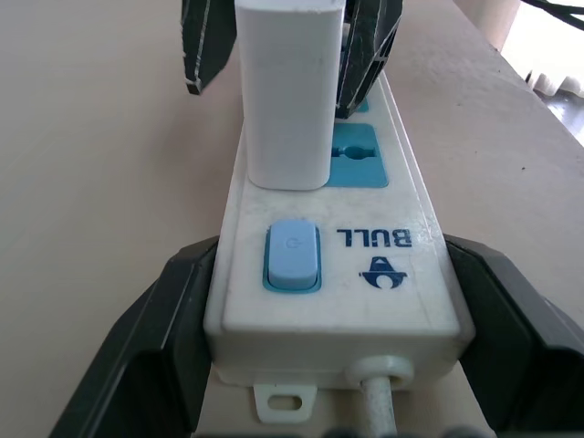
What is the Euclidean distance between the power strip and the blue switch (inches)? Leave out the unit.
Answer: 0.4
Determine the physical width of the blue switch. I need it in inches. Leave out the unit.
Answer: 0.5
